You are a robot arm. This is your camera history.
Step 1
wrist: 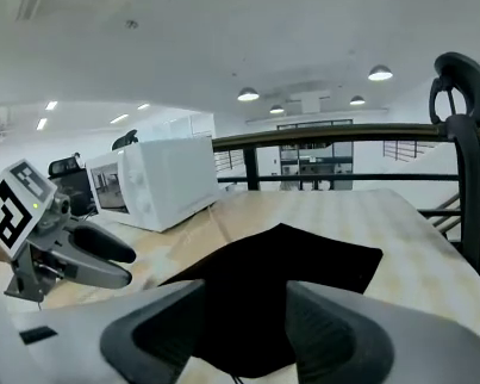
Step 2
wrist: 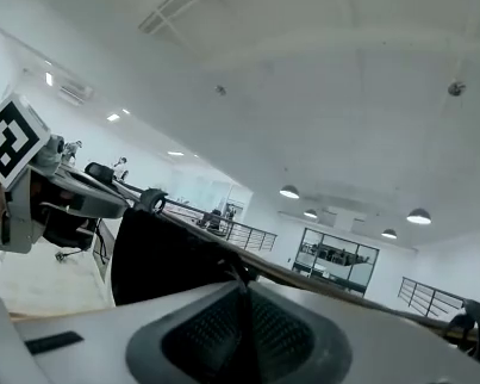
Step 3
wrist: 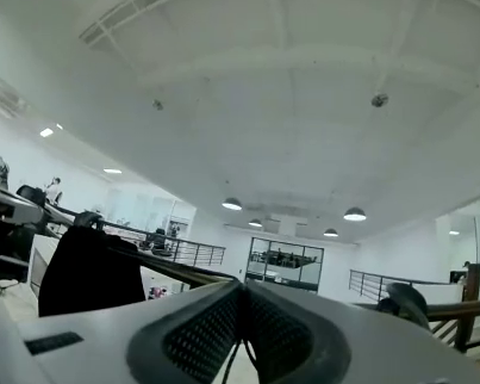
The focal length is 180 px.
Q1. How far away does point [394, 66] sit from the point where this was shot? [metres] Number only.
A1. 1.54

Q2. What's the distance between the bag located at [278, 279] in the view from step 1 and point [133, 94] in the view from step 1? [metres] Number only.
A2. 3.77

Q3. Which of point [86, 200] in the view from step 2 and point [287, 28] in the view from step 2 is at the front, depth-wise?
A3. point [86, 200] in the view from step 2

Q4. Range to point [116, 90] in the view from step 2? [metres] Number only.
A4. 2.26

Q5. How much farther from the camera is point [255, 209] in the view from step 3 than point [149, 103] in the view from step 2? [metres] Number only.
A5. 3.85

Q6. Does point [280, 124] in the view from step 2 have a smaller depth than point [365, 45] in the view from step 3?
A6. no

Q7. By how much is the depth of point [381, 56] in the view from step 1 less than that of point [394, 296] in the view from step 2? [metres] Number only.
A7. 1.35

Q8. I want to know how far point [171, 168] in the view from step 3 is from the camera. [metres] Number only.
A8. 4.00

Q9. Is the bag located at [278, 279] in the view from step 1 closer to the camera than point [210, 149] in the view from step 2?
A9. yes

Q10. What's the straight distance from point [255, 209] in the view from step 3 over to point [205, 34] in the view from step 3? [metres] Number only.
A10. 5.43

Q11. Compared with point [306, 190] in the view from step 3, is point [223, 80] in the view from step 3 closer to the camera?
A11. yes

